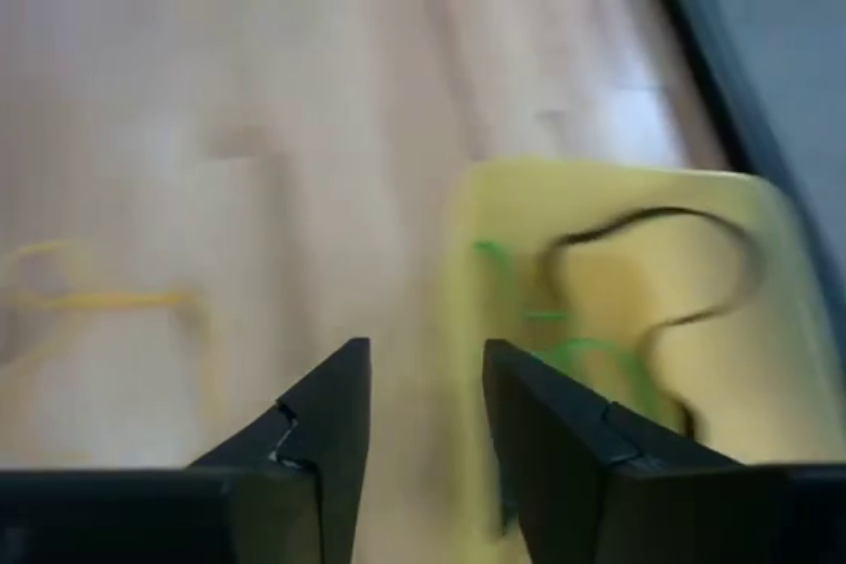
The side-to-side move that centers the gripper on the yellow bin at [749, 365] is 5.3 in to the right.
The forward offset of the yellow bin from the gripper's fingertips along the gripper's pointing direction is 3.3 in.
For pointing at the yellow bin, the required shift in the wrist image is down.
